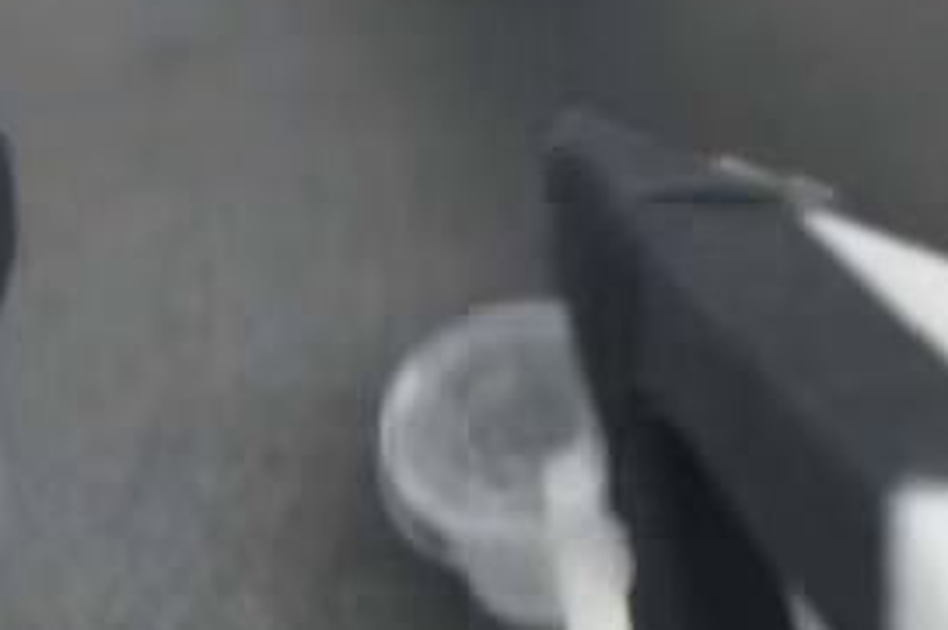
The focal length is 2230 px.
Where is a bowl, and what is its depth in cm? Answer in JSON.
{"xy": [487, 432], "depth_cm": 33.0}
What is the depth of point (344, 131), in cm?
44.0
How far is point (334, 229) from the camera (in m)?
0.418
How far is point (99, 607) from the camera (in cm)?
35.9
